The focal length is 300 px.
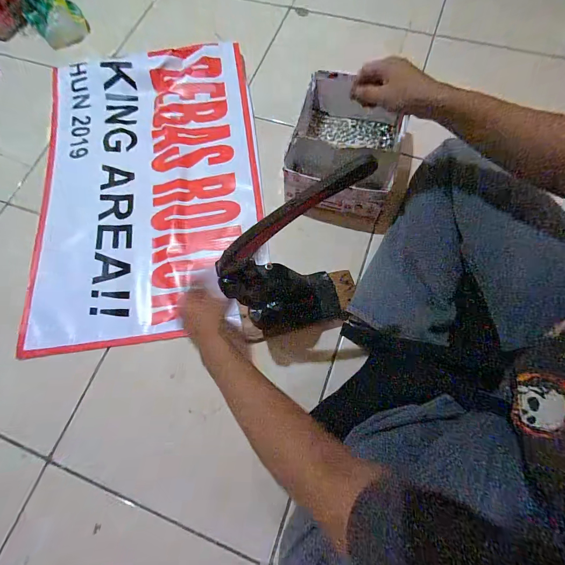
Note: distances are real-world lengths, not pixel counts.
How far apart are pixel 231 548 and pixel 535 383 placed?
492 millimetres

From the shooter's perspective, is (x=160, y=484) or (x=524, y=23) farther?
(x=524, y=23)

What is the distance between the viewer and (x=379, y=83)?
43.3 centimetres

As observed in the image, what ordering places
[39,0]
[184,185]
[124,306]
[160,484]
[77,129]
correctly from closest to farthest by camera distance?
[160,484] → [124,306] → [184,185] → [77,129] → [39,0]

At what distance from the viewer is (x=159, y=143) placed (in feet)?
2.346

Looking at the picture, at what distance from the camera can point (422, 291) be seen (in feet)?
1.722

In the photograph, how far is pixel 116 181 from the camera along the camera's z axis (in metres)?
0.695

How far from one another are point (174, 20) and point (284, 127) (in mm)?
668

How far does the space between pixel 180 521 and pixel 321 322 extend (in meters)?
0.393

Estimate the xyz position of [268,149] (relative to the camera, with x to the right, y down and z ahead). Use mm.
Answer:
(-35, -325, 734)

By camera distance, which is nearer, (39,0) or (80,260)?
(80,260)

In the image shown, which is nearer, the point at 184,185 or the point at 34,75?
the point at 184,185

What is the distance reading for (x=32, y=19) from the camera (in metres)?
0.887

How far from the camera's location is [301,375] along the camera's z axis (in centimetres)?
53.6

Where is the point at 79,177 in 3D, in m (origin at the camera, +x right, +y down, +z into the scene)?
(-0.477, -0.247, 0.708)

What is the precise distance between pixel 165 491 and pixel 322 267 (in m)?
0.542

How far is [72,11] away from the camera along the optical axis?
856 millimetres

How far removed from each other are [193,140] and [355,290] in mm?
522

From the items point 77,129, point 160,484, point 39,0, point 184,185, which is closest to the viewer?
point 160,484

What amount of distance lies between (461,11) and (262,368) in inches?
47.88

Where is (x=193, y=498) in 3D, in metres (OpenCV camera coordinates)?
(-0.144, 0.351, 0.490)

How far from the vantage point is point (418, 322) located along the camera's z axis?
0.507 m

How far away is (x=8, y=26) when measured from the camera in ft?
2.880
